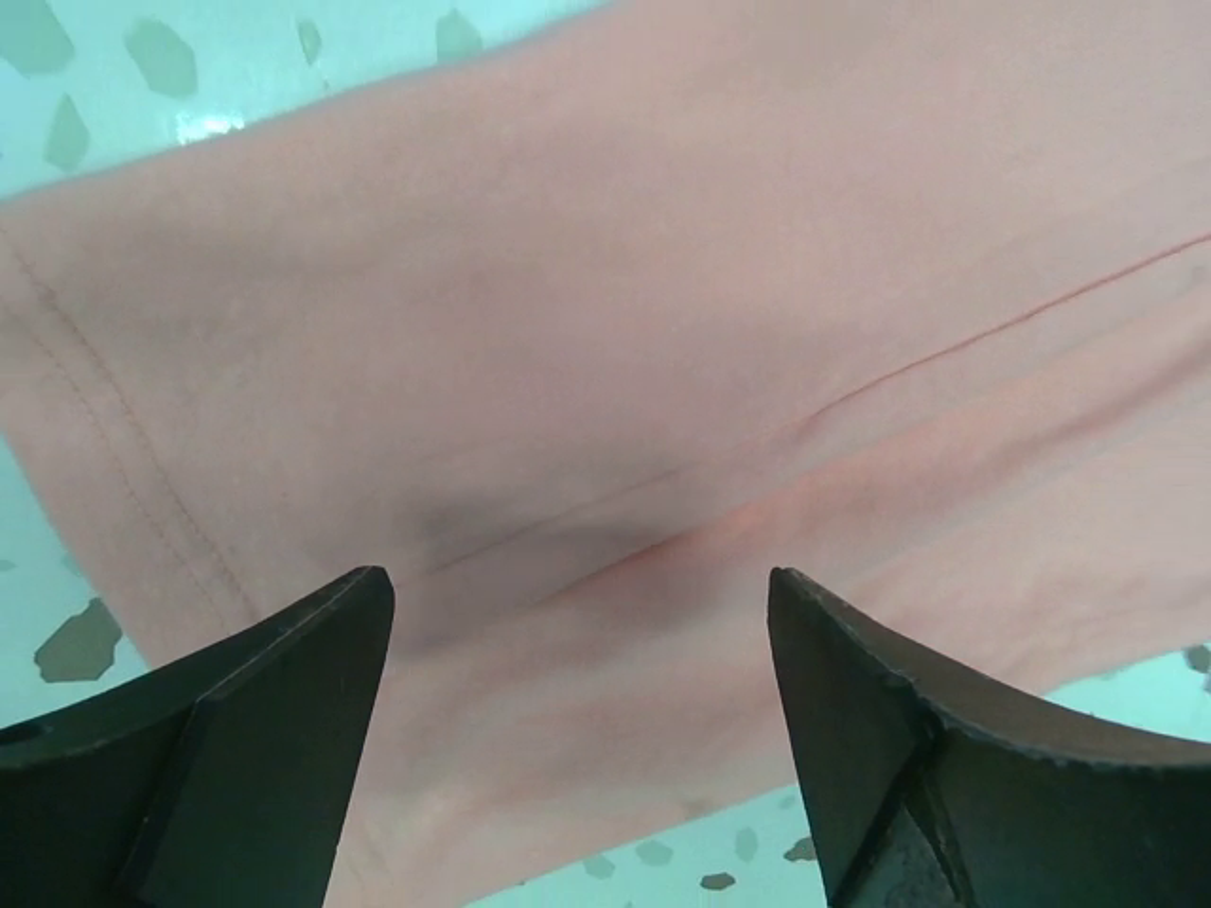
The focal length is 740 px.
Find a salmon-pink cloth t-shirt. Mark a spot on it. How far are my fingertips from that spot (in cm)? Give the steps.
Where the fingertips would meet: pixel (576, 582), depth ≈ 14.8 cm
Salmon-pink cloth t-shirt: pixel (619, 316), depth ≈ 17.6 cm
Ahead = object depth - fingertip depth = 17.6 - 14.8 = 2.8 cm
Right of the fingertips ≈ 0.9 cm
Down from the fingertips ≈ -5.9 cm
Distance = √(ahead² + right² + down²) = √(2.8² + 0.9² + (-5.9)²) = 6.6 cm
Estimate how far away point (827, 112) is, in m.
0.173
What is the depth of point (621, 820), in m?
0.207
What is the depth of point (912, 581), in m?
0.204
